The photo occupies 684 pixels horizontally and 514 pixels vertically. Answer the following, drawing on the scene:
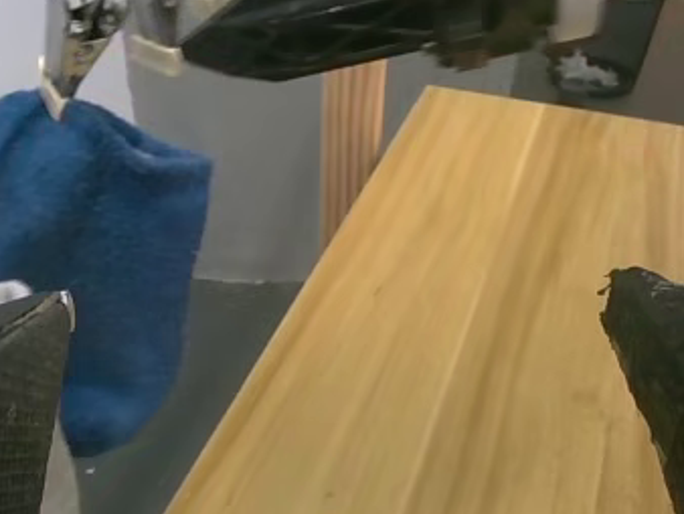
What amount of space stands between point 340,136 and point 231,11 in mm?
372

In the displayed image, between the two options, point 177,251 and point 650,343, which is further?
point 177,251

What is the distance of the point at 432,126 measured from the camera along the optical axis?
610 millimetres

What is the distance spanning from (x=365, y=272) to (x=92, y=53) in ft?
0.907

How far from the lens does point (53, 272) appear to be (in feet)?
0.863

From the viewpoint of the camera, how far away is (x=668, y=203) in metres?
0.536

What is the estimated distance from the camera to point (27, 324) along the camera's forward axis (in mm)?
86

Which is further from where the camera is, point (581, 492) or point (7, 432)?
point (581, 492)

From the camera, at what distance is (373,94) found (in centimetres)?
54.9

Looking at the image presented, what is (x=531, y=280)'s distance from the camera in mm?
471

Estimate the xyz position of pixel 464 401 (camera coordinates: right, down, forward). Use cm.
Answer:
(5.8, 7.0, 39.8)

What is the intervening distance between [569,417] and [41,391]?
0.339 meters

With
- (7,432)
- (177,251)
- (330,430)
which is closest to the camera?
(7,432)

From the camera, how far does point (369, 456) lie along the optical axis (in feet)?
1.218

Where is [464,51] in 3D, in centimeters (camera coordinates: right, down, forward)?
(3.0, -5.2, 20.5)

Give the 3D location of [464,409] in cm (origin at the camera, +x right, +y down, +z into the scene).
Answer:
(5.8, 7.3, 39.4)

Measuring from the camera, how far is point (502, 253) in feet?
1.607

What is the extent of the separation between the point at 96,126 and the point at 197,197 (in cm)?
4.8

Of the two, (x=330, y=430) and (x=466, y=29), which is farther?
(x=330, y=430)

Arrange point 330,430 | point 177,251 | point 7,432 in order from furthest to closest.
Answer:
1. point 330,430
2. point 177,251
3. point 7,432

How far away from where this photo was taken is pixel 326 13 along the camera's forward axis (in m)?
0.198

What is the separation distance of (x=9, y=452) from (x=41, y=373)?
0.014 m

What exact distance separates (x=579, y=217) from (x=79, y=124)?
36.5 centimetres
